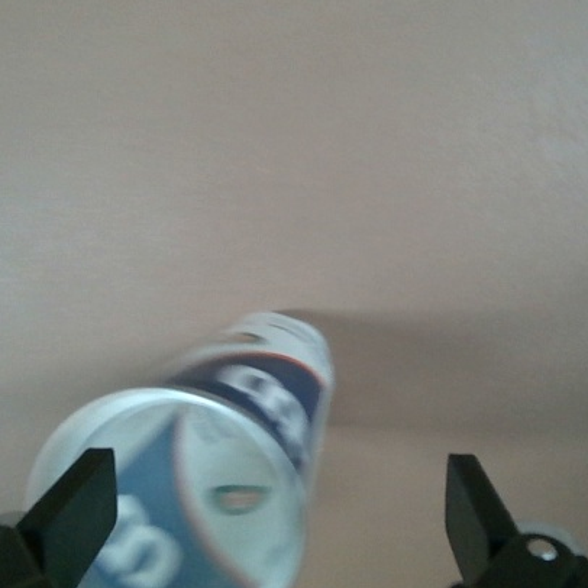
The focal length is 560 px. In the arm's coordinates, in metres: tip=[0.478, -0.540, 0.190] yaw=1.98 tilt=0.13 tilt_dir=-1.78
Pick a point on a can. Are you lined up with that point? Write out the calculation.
Can: at (215, 446)
Going straight down, the gripper lands at: (284, 479)
Offset right in the picture: about -0.027 m
Offset up in the picture: about 0.004 m
Picture right, in the arm's axes = (cos(yaw), sin(yaw)) = (cos(1.98), sin(1.98)) = (-0.398, 0.917)
Picture up, in the arm's axes = (-sin(yaw), cos(yaw)) = (-0.917, -0.398)
Move = offset right * picture right + offset up * picture up = -0.027 * (-0.398, 0.917) + 0.004 * (-0.917, -0.398) = (0.007, -0.026) m
Target = tip + move = (0.478, -0.540) + (0.007, -0.026) = (0.485, -0.566) m
Distance to move = sqrt(0.007^2 + (-0.026)^2) = 0.027 m
Lined up (within 0.02 m)? 0.027 >= 0.02, so no
